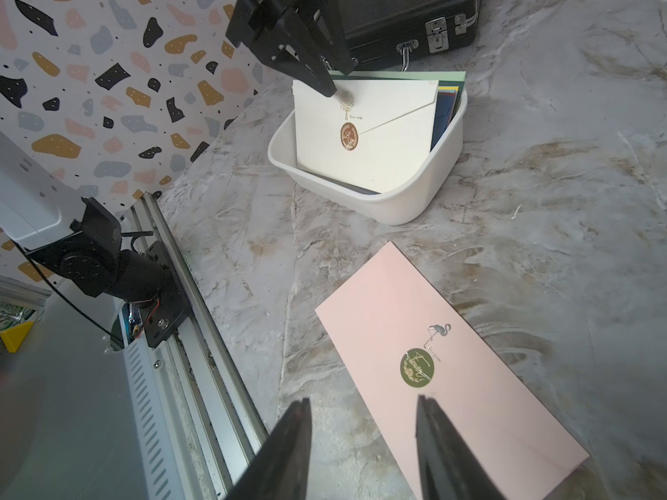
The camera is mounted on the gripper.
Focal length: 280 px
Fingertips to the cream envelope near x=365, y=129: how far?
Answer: 30.5 centimeters
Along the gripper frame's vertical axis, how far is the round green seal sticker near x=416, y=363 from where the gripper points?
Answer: down by 10.3 centimeters
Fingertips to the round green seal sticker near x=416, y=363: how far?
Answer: 16.2 centimeters
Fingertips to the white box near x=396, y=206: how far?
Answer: 20.7 centimeters
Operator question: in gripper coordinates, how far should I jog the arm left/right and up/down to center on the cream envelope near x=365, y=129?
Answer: left by 0.1 centimeters, then up by 5.8 centimeters
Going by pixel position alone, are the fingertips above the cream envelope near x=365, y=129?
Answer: no
